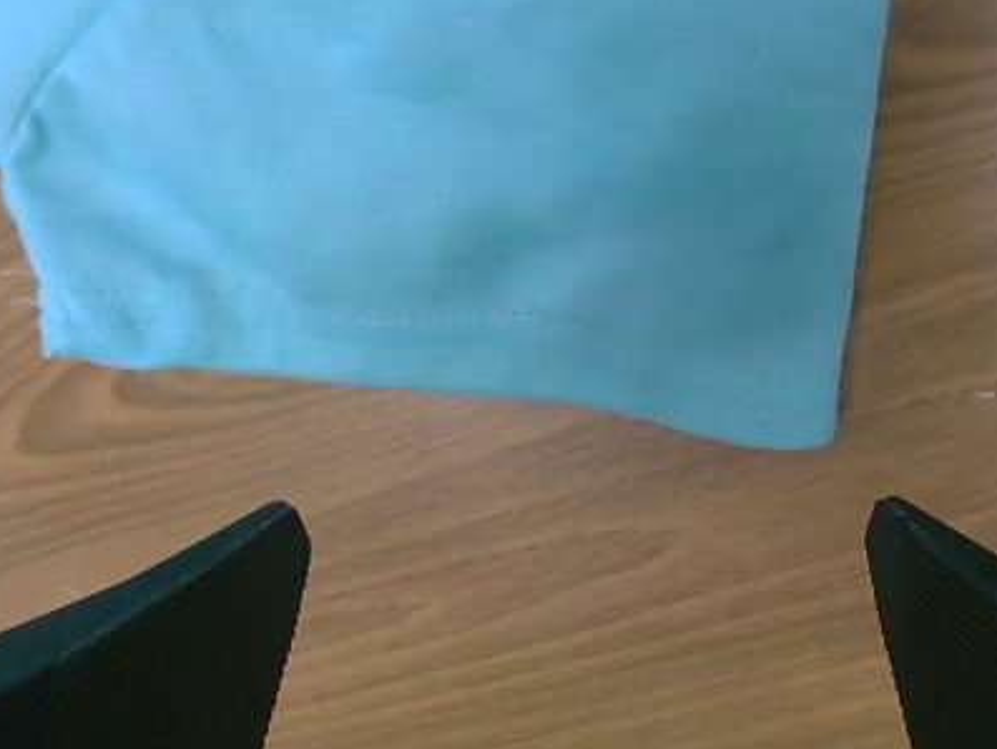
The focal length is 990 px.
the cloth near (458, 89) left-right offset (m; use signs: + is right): -0.021
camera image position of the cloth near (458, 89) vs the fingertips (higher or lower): higher
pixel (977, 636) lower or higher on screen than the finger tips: lower
